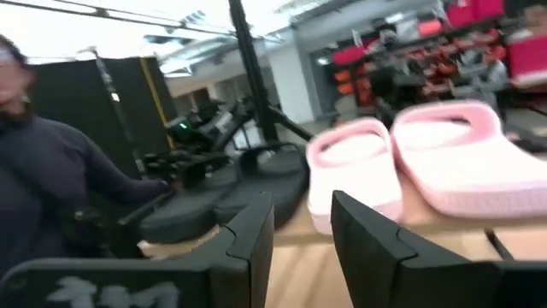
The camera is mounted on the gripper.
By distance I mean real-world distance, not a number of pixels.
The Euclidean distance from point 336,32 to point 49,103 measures 4.0 m.
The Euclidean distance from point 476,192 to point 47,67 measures 2.8 m.
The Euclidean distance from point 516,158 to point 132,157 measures 2.8 m.
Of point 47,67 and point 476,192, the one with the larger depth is point 47,67.
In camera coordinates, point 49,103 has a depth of 2.1 m.
